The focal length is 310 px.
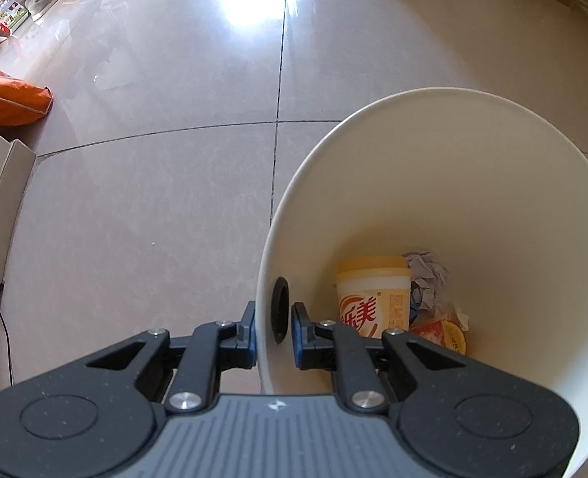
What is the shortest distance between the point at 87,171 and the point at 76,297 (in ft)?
0.724

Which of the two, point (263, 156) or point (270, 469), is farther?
point (263, 156)

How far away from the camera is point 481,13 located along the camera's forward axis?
0.530m

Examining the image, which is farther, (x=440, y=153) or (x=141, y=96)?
(x=141, y=96)

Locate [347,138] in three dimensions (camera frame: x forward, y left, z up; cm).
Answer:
(15.2, -2.8, 5.2)

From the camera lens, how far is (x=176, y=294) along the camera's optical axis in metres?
0.367

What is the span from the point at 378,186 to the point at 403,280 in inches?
3.34

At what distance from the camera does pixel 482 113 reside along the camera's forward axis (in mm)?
150

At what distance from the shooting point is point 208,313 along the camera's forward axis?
1.171 ft

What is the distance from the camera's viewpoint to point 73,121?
0.489 meters

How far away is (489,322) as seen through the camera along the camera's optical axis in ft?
0.788

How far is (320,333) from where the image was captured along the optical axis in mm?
108

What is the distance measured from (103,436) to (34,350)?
1.661 ft

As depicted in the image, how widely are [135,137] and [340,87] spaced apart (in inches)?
13.85

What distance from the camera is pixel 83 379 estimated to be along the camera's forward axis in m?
0.060

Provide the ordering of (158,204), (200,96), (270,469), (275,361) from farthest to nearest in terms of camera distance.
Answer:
(200,96) > (158,204) > (275,361) > (270,469)

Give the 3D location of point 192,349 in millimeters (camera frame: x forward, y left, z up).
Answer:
(84, 30, -33)

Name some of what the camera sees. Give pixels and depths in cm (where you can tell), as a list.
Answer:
- tall cream-white plastic trash bin [488, 189]: 19.2 cm
- orange-and-white wrapper [442, 329]
- crumpled grey paper wad [425, 277]
- orange sack [1, 95]
